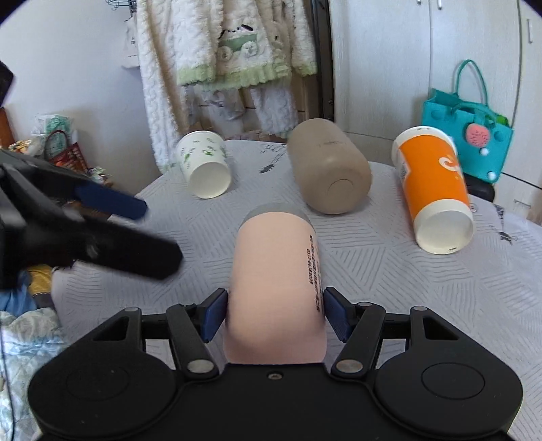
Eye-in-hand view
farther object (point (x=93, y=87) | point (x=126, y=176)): point (x=126, y=176)
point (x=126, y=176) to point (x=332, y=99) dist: 114 centimeters
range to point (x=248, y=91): 112 centimeters
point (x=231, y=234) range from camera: 26 centimeters
